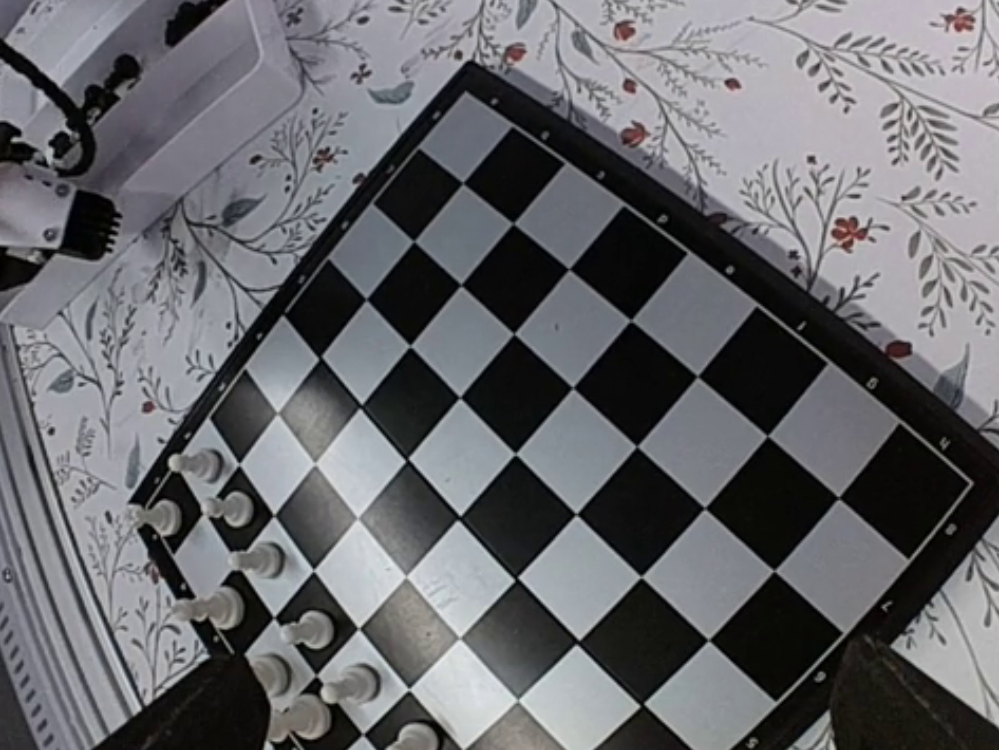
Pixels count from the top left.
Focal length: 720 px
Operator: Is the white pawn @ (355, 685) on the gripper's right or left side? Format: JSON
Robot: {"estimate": "left"}
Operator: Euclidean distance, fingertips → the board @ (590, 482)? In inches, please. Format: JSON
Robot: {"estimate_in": 6.0}
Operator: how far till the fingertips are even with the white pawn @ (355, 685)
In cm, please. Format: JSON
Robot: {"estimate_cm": 10.4}
